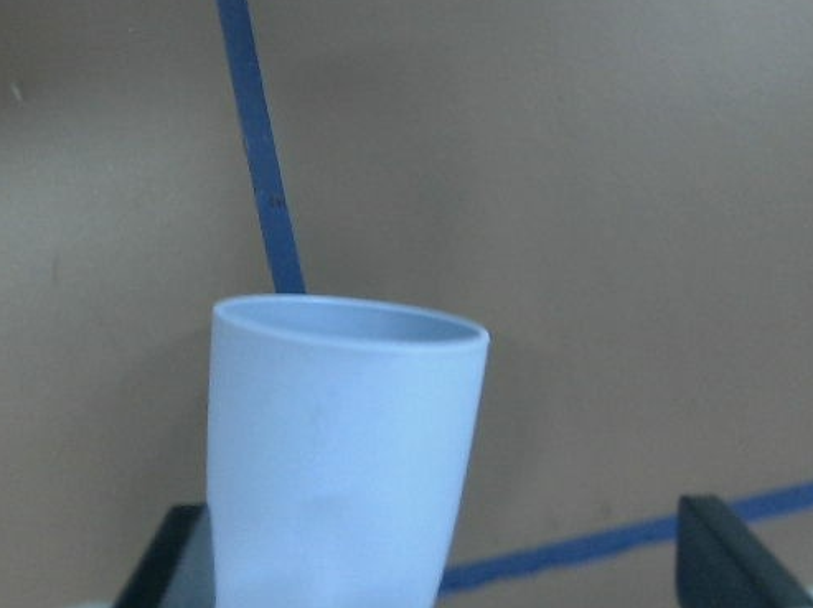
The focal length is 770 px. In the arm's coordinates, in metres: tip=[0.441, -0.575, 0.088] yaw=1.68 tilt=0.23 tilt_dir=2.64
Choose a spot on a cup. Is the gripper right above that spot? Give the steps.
Cup: pixel (343, 401)
Going straight down, the gripper lands at: (416, 486)
Error right in the picture ≈ -0.018 m
Error up in the picture ≈ 0.022 m
Picture right, in the arm's axes = (cos(yaw), sin(yaw)) = (cos(1.68), sin(1.68)) = (-0.109, 0.994)
Picture up, in the arm's axes = (-sin(yaw), cos(yaw)) = (-0.994, -0.109)
Move = error right · picture right + error up · picture up = -0.018 · (-0.109, 0.994) + 0.022 · (-0.994, -0.109) = (-0.020, -0.020) m
New position = tip + move = (0.441, -0.575) + (-0.020, -0.020) = (0.421, -0.595) m
Distance to move = √((-0.020)² + (-0.020)²) = 0.028 m
Lined up (within 0.02 m)? 0.028 ≥ 0.02, so no
